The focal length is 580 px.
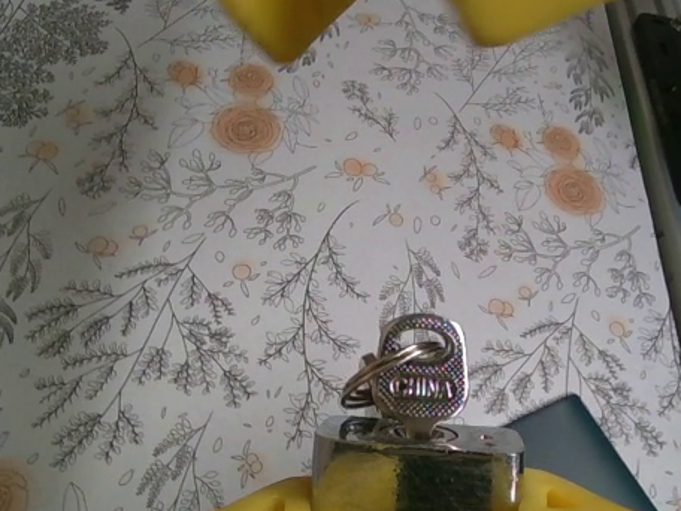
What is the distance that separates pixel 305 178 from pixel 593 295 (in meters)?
0.175

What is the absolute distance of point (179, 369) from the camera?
0.265 meters

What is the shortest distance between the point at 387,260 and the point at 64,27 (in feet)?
0.803

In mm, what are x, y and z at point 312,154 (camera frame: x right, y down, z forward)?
(-15, -58, 345)

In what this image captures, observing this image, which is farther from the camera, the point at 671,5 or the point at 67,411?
the point at 671,5

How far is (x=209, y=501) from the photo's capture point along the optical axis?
0.773 ft

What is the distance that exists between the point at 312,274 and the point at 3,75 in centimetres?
20.9

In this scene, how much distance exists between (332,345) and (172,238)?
3.85 inches

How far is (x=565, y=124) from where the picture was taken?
1.276 ft

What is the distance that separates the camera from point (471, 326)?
0.965ft

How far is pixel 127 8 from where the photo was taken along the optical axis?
393 millimetres

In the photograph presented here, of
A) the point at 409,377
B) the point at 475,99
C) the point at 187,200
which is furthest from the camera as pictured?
the point at 475,99

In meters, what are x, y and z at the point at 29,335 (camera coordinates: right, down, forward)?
(-0.136, 0.035, 0.266)

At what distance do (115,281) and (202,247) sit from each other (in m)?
0.043

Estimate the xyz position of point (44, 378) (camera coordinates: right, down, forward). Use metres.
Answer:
(-0.126, 0.053, 0.256)

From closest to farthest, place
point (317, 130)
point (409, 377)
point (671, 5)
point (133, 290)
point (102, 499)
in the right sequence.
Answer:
point (409, 377)
point (102, 499)
point (133, 290)
point (317, 130)
point (671, 5)

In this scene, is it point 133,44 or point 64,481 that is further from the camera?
point 133,44

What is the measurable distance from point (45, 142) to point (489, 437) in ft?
1.028

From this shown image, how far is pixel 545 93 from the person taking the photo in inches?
15.90

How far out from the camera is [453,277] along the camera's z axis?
30.9 cm

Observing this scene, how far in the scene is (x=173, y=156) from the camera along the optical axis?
1.089 feet

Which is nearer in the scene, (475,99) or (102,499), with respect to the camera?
(102,499)

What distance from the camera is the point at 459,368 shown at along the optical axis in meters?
0.085
